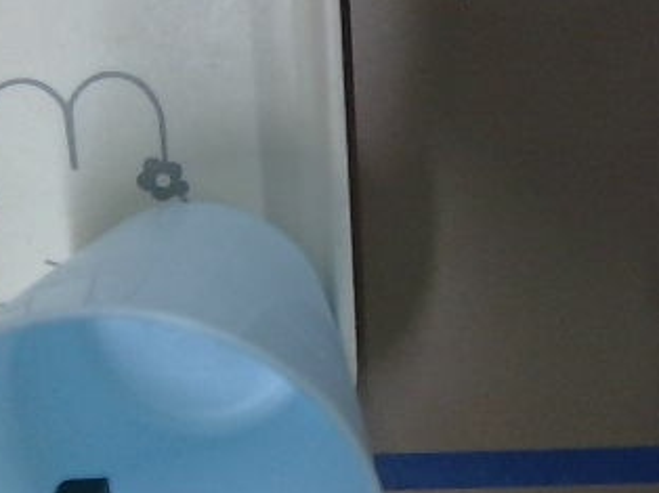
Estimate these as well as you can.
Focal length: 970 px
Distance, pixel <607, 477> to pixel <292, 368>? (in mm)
129 mm
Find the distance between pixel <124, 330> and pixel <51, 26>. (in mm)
68 mm
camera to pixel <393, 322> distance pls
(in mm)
223 mm
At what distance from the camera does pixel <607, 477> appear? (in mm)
236 mm
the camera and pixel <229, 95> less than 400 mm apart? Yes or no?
Yes
